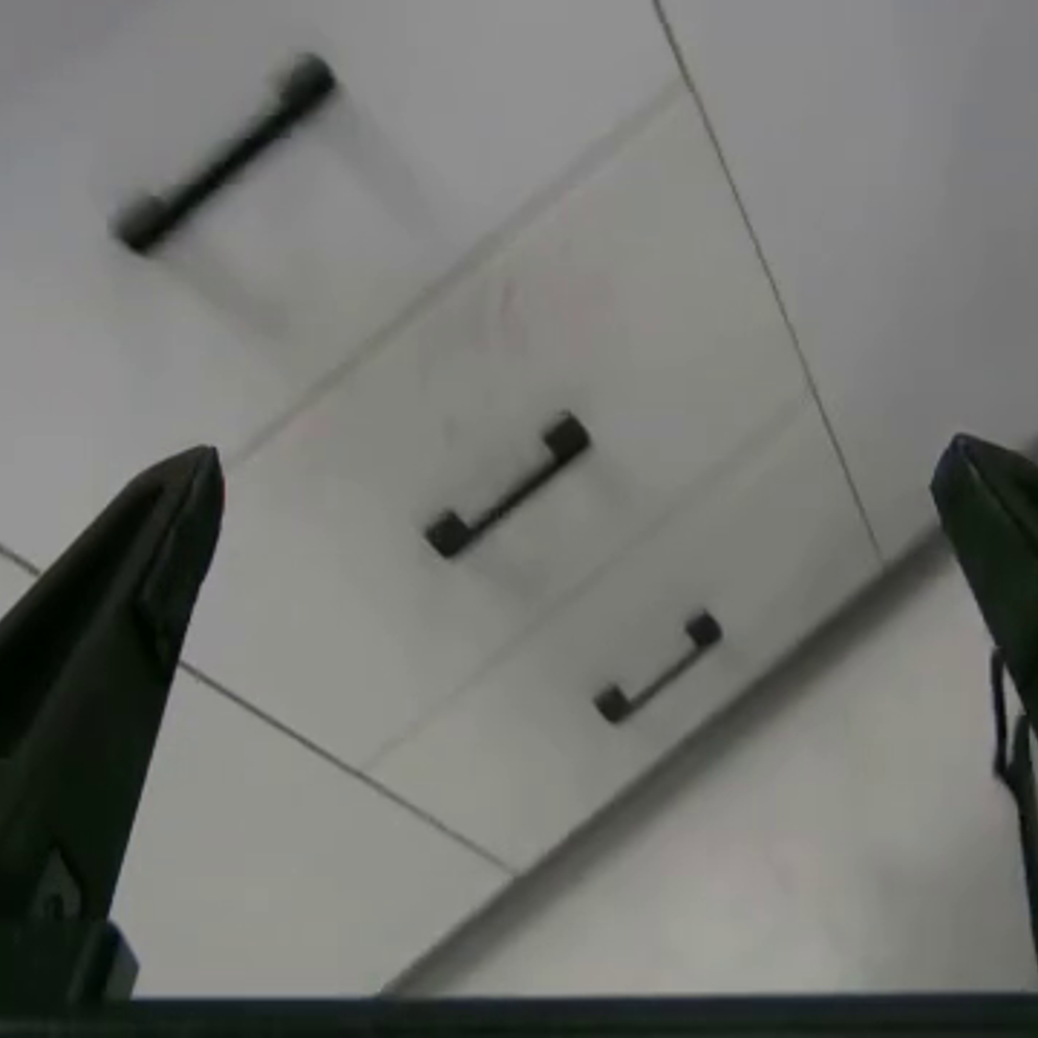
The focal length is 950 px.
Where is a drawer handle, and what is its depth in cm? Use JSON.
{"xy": [154, 217], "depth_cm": 34.3}
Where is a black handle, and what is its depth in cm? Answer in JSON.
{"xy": [615, 704], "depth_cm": 61.4}
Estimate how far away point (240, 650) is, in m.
0.467
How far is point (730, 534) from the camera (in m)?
0.582
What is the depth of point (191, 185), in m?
0.342
